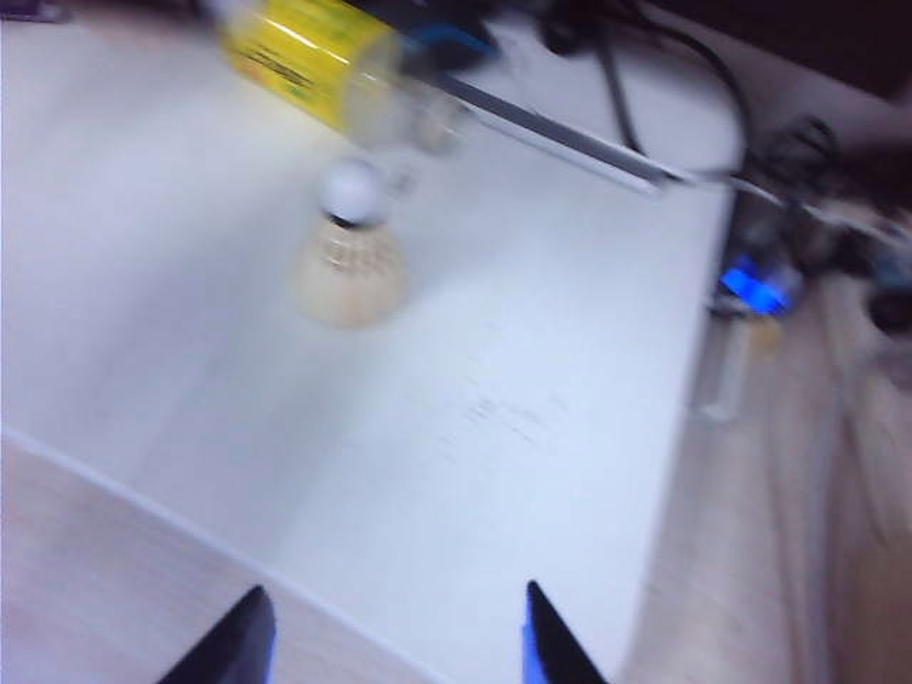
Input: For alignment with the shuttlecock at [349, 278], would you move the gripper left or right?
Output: Left
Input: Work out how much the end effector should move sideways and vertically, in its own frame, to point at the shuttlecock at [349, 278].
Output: Left: 5.2 centimeters and down: 5.9 centimeters
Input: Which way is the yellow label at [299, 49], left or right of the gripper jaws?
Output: Left
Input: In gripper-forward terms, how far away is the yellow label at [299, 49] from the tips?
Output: 32.8 centimeters
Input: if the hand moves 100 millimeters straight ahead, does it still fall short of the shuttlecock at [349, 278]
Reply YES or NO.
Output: YES
